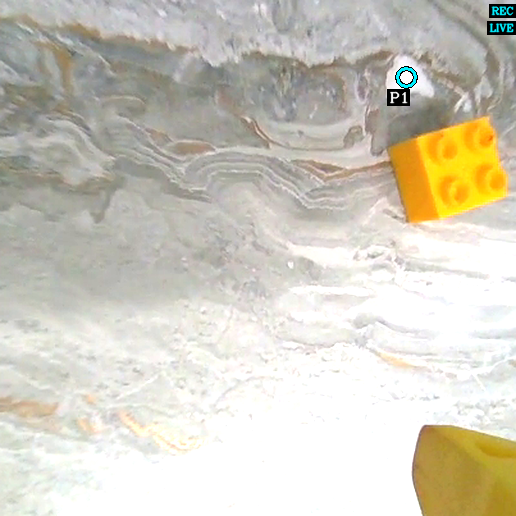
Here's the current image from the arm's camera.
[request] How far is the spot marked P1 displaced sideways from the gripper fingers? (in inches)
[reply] Right by 3.3 in
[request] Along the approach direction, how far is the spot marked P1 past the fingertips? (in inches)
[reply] 5.7 in
